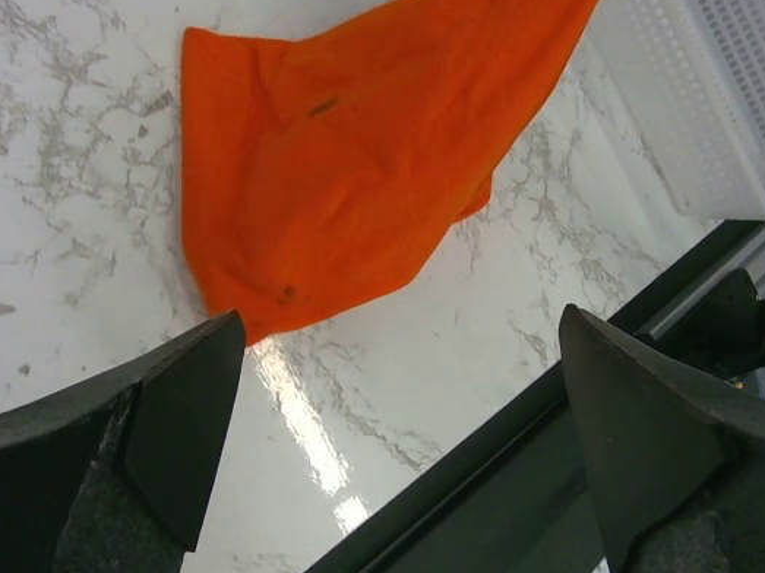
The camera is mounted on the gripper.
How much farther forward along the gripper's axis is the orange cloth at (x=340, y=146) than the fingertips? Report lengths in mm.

About 167mm.

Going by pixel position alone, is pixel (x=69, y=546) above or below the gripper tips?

Pixel (x=69, y=546) appears below the gripper tips in the frame.

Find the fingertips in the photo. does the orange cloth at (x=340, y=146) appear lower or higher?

In the photo, the orange cloth at (x=340, y=146) appears higher than the fingertips.

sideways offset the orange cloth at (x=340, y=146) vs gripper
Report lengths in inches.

For the orange cloth at (x=340, y=146): 1.3in left.

